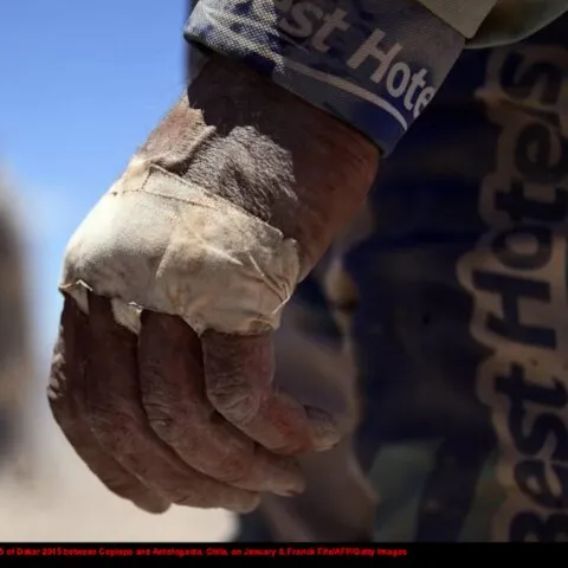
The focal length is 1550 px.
[INFO] the gauze wrap at (181,257) len: 90 mm
